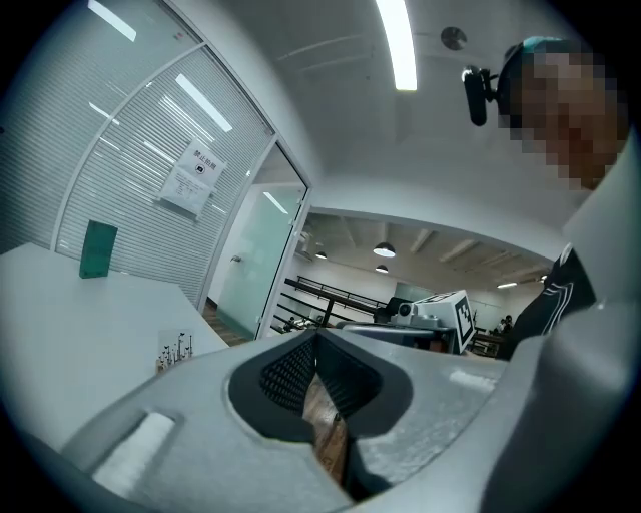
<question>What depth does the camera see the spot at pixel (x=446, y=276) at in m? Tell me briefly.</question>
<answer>From the viewpoint of this photo, the spot at pixel (x=446, y=276) is 5.42 meters away.</answer>
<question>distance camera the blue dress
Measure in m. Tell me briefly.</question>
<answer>I don't see a blue dress.</answer>
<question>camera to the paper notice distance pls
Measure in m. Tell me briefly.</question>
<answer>From the viewpoint of this photo, the paper notice is 0.81 meters away.</answer>
